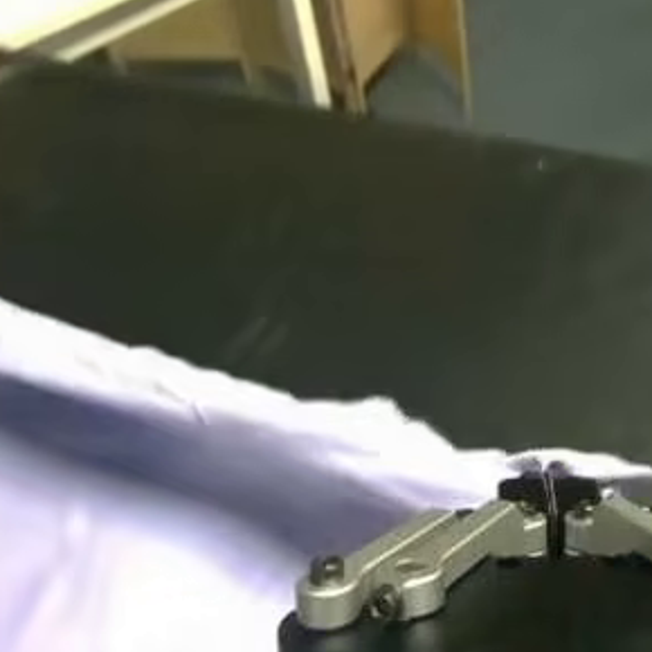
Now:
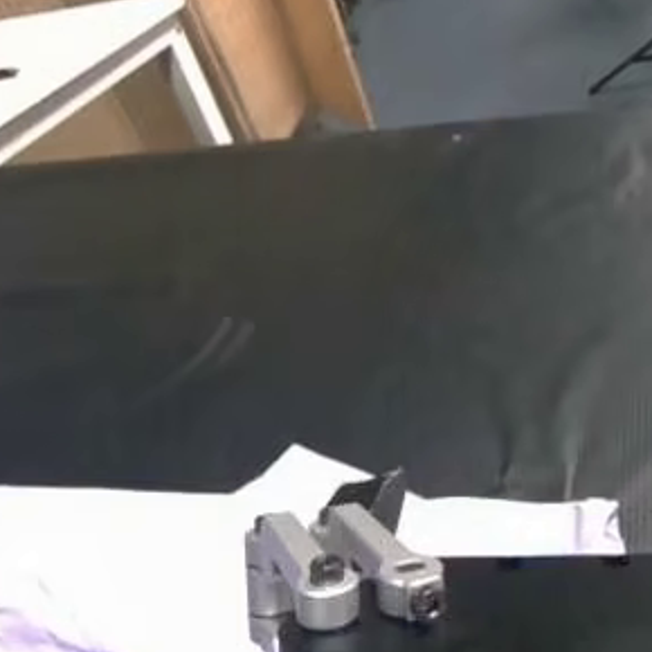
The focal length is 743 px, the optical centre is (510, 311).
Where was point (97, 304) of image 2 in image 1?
[141, 255]
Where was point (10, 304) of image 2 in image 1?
[59, 229]
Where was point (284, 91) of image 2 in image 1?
[387, 14]
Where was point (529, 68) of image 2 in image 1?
[638, 47]
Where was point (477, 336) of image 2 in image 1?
[506, 412]
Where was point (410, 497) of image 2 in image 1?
hidden
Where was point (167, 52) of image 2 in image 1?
out of view
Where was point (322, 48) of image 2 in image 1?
out of view
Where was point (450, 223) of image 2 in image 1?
[510, 267]
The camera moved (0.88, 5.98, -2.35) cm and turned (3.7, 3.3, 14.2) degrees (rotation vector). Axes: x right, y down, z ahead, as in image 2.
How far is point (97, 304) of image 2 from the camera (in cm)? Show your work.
Same point in image 1: (141, 255)
Lens distortion: small
With the camera's turn undone = (141, 255) rotated by (-3.7, -3.3, -14.2) degrees = (89, 402)
Parallax in y = 402 - 304 = 98 px
Pixels from centre = 402 - 311 = 91 px
Depth = (focal length × move down - pixels from centre × move ahead) / parallax = (743 × 5.98 - 91 × (-2.35)) / 98 = (4443.14 - (-213.85)) / 98 = 4656.99 / 98 = 47.5 cm
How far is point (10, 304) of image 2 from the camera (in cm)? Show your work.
Same point in image 1: (59, 229)
Lens distortion: too large to triangulate
Depth by eye ≈ 49.8 cm
